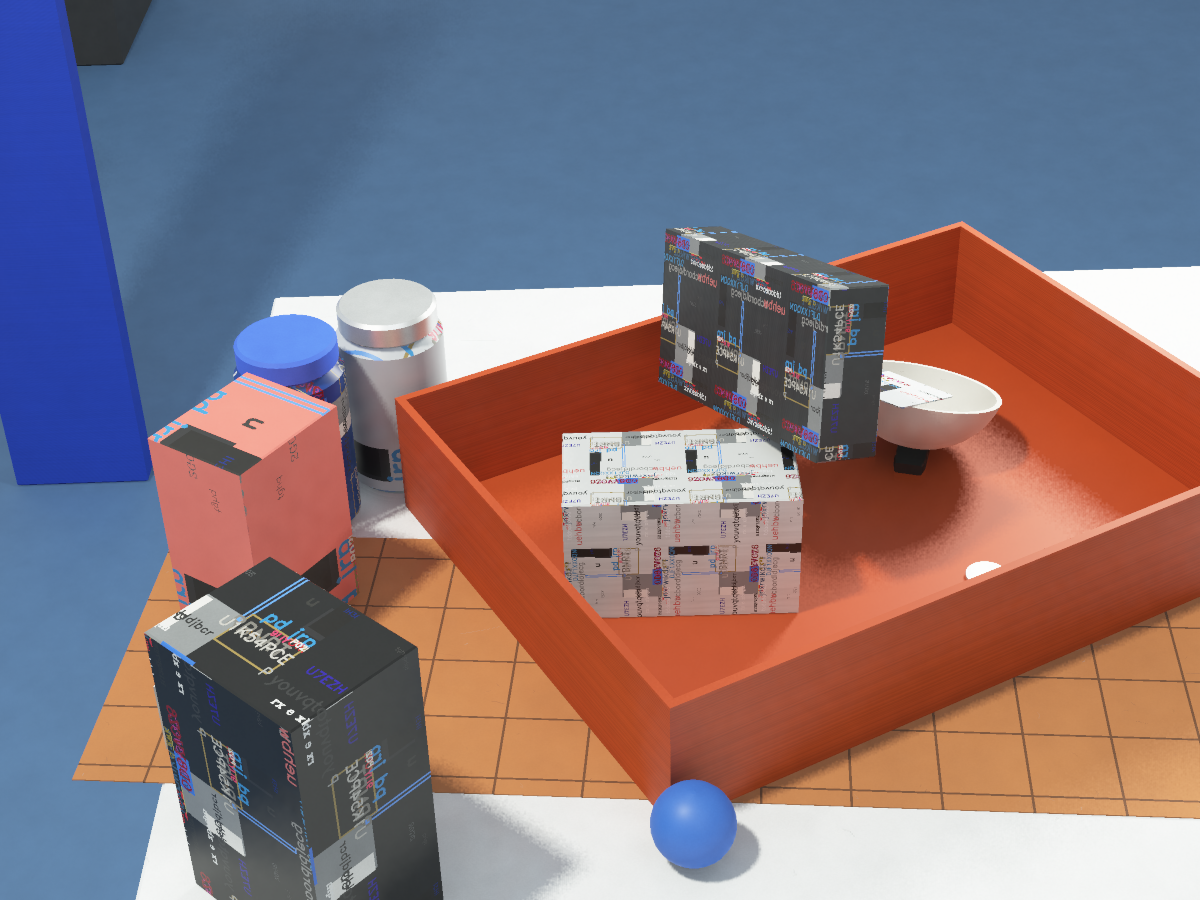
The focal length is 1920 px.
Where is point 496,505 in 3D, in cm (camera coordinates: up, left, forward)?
(-2.9, 5.3, 98.9)

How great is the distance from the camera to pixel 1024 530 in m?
1.079

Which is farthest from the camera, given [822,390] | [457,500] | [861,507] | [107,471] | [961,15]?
[961,15]

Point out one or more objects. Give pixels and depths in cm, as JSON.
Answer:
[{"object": "box", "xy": [296, 744], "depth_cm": 74.7}]

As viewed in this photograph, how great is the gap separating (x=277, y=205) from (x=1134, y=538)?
228.7 centimetres

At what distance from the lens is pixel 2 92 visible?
7.020ft

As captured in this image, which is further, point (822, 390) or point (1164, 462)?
point (1164, 462)

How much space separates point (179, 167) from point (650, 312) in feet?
6.810

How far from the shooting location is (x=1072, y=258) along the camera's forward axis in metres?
2.867

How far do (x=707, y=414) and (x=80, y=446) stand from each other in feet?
4.666

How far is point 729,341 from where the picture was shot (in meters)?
1.042

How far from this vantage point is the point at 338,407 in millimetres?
1053

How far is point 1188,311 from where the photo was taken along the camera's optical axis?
1.279 metres

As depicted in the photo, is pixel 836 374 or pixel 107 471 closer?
pixel 836 374

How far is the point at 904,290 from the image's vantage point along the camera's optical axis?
4.038ft

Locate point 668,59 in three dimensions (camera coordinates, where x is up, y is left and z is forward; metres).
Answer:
(0.718, -0.126, 3.520)

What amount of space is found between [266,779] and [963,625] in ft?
1.167

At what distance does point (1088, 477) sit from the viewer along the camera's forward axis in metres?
1.120
